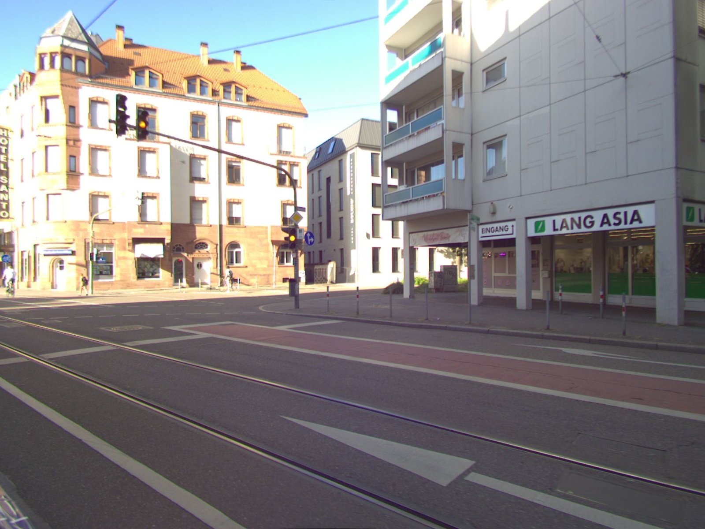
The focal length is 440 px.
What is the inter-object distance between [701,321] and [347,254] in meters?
34.8

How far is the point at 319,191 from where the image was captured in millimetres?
52041

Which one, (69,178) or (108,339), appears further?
(69,178)

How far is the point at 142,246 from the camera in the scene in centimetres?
3398

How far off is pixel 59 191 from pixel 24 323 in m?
23.6

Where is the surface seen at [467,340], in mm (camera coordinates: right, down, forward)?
(2571, 1663, 10030)

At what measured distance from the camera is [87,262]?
107ft

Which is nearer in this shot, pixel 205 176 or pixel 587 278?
pixel 587 278

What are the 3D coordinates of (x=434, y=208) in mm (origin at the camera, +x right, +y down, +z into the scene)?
(3247, -2189, 17711)

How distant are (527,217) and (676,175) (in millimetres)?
4534

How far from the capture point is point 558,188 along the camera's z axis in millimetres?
14438

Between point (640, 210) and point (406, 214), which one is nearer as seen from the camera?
point (640, 210)

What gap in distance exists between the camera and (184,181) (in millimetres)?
35994

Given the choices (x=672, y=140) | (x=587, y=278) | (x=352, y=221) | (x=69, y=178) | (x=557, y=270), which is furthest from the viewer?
(x=352, y=221)

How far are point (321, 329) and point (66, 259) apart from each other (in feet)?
94.8

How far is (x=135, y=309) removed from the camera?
57.8 ft

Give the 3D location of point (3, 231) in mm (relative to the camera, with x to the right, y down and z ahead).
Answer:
(-31620, -2914, 38406)

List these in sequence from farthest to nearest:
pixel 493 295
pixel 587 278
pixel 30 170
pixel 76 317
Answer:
1. pixel 30 170
2. pixel 493 295
3. pixel 587 278
4. pixel 76 317

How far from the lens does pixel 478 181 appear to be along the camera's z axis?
17.5 m

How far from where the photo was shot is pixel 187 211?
3605cm

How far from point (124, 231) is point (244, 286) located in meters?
10.6

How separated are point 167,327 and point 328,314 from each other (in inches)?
219

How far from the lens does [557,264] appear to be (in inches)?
770
